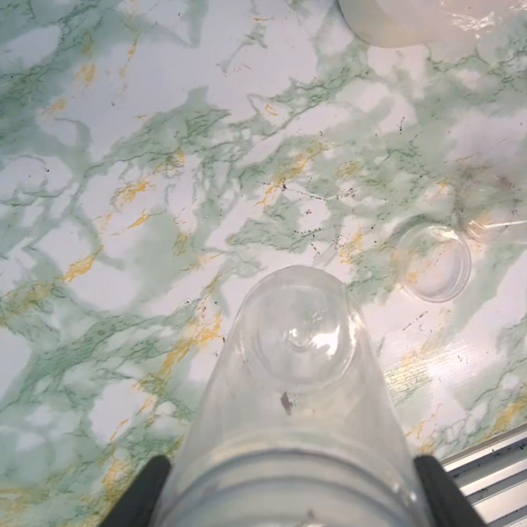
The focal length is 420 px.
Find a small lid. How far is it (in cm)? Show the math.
Location: (432, 252)
Opposite edges: (397, 263), (470, 263)
Span in the image = 470 - 397 = 73 px
Physical span ~ 7.1 cm
Depth = focal length * physical span / span in the image = 420 * 7.1 / 73 = 40.8 cm
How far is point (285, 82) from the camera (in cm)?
35.8
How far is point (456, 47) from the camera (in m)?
0.390
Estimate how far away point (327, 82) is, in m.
0.365
